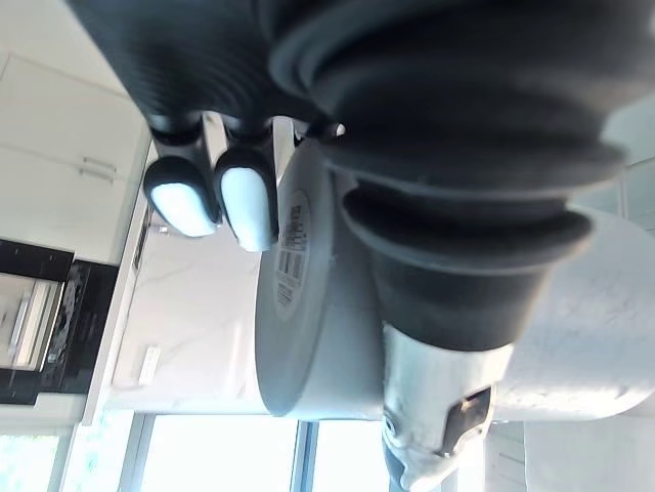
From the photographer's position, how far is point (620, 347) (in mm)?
107

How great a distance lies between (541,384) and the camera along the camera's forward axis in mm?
110

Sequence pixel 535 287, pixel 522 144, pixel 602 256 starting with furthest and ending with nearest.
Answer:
pixel 602 256 → pixel 535 287 → pixel 522 144

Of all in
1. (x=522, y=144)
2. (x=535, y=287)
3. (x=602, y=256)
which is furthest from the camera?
(x=602, y=256)

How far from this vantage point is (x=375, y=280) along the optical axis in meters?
0.088

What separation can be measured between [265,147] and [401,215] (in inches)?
2.34

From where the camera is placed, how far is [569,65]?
4.0cm

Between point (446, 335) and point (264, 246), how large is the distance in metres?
0.079

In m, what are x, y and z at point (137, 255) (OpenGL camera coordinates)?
(-0.927, -0.004, -1.444)

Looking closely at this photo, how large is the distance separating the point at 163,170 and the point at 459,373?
10.4cm

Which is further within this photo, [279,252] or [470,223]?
[279,252]

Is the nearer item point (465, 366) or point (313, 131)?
point (465, 366)

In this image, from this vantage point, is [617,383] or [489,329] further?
[617,383]

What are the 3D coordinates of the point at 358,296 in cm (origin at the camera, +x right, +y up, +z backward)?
(0.6, -1.2, -8.9)

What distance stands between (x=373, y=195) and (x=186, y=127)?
6.7 cm

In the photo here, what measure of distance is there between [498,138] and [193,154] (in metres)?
0.092

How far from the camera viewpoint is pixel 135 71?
6.8 centimetres

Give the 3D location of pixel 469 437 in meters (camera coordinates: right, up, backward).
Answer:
(0.036, -0.050, -0.085)

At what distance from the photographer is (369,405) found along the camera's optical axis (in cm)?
9.7

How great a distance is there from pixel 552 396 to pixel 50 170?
5.902ft

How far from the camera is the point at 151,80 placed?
0.234 ft

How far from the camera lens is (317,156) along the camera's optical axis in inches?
3.99

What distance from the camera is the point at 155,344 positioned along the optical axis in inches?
60.54
